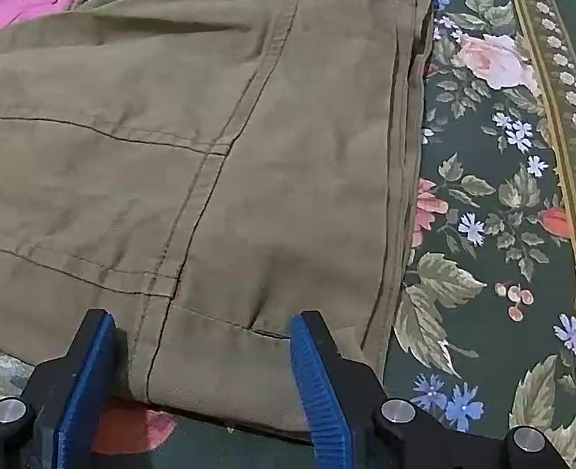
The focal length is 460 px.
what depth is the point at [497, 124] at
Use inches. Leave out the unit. 8.9
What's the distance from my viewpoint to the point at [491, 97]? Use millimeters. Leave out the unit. 239
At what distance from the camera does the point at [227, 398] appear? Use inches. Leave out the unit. 4.2
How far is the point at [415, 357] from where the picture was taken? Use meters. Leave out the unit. 0.140
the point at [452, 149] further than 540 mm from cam no
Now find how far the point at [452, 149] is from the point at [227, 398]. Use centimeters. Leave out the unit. 17.0
